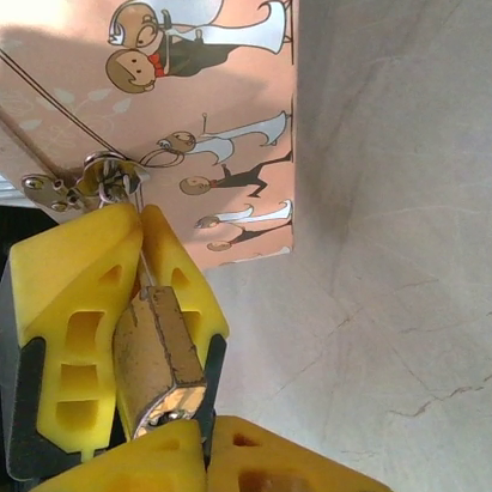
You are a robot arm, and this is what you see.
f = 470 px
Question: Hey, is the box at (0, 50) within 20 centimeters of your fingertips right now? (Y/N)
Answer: Y

